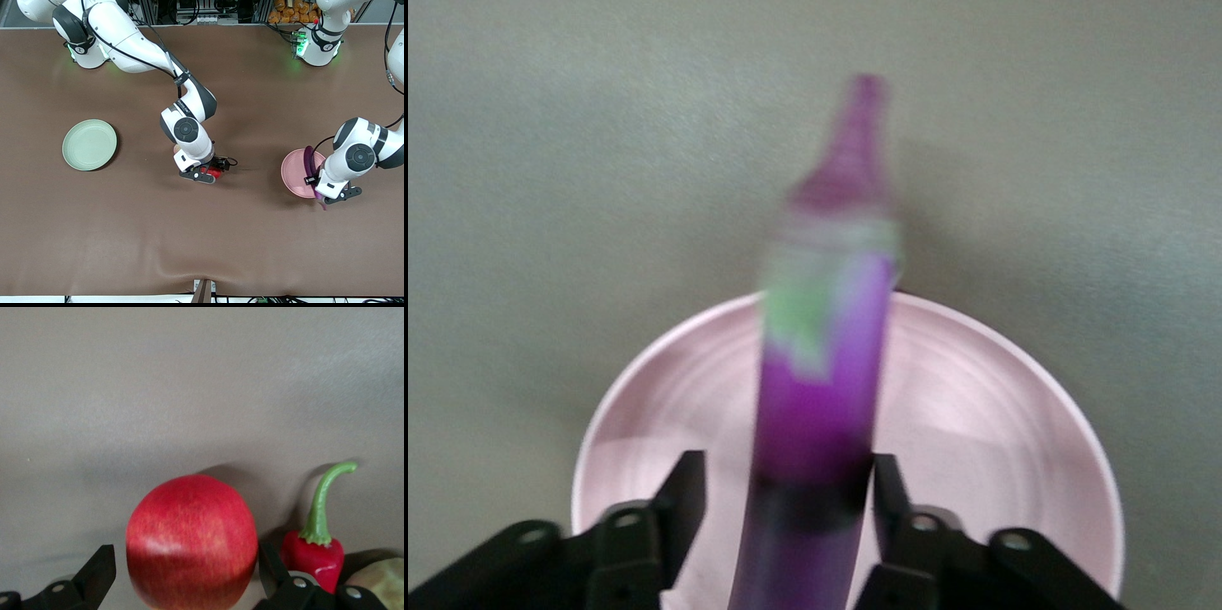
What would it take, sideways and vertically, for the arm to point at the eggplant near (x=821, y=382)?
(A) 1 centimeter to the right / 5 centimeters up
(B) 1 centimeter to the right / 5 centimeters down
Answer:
A
